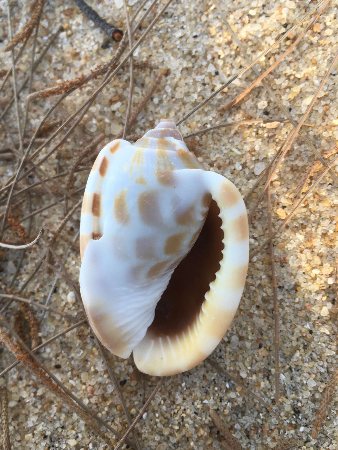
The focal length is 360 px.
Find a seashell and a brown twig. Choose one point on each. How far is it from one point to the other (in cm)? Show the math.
Seashell: at (161, 252), depth: about 8.2 cm
Brown twig: at (275, 302), depth: about 9.4 cm
Gap across the image: about 3.3 cm
Depth gap = 9.4 - 8.2 = 1.2 cm
Total distance = sqrt(gap across the image^2 + depth gap^2) = sqrt(3.3^2 + 1.2^2) = 3.5 cm
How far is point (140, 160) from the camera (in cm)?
8.0
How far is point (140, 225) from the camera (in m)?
0.079
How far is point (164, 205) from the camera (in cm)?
7.9
